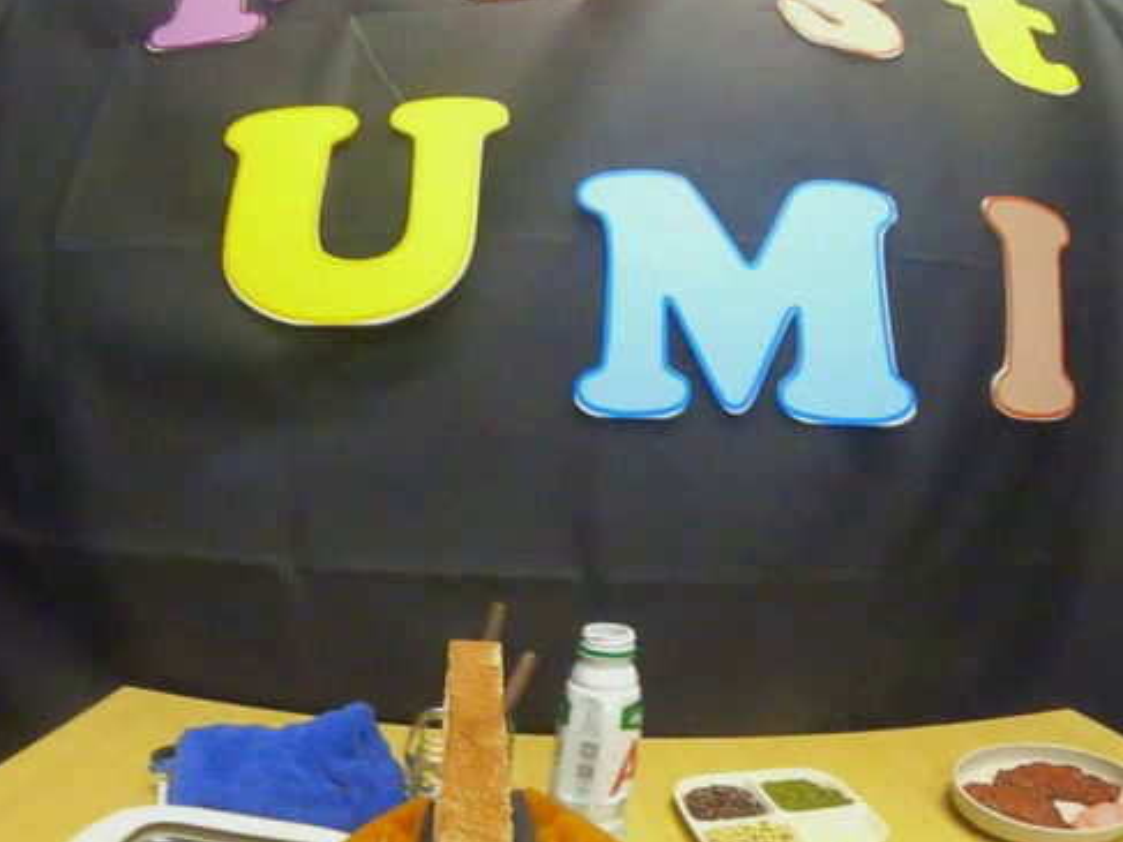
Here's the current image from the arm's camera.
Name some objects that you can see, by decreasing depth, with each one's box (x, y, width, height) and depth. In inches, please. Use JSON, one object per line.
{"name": "yellow letter U", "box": [224, 97, 286, 228], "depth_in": 29.3}
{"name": "brown letter I", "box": [982, 196, 95, 226], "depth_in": 27.9}
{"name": "blue letter M", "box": [574, 171, 341, 256], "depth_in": 27.8}
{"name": "blue cloth", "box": [168, 704, 238, 126], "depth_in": 19.6}
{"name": "white bottle", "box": [551, 623, 92, 217], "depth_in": 19.2}

